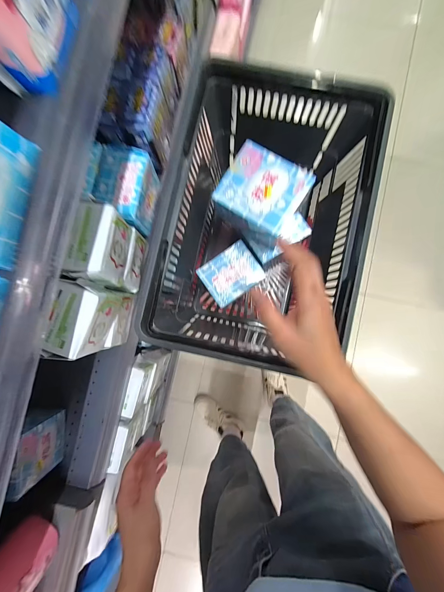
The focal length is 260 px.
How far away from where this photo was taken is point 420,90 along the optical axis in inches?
52.74

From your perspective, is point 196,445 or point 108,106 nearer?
point 108,106

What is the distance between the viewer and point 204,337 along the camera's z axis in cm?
43.3

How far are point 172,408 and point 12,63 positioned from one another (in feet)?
3.47

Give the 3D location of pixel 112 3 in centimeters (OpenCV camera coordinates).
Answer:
(-12.2, -32.7, 28.6)

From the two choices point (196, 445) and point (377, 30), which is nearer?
point (196, 445)

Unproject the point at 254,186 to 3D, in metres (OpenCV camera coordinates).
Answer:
(0.053, -0.178, 0.416)

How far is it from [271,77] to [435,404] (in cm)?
128.7

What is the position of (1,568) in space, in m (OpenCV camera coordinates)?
(-0.364, 0.449, 0.422)

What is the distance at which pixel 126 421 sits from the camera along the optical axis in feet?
2.14

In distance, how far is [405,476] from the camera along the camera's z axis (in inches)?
9.55

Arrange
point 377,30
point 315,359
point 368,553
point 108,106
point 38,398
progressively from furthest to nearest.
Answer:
point 377,30 > point 38,398 > point 108,106 > point 368,553 > point 315,359

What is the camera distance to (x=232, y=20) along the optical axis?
2.445 ft

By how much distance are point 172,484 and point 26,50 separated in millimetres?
1266

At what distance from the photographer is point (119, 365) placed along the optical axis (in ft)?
1.91

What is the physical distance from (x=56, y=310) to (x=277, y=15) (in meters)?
1.47

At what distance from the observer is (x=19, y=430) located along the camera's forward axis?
285mm

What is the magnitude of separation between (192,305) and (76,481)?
0.47 meters

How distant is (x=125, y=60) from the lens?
0.48m

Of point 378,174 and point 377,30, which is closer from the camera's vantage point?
point 378,174

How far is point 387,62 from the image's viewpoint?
1.11 m

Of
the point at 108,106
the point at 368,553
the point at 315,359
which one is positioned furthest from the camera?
the point at 108,106

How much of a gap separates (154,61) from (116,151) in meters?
0.18
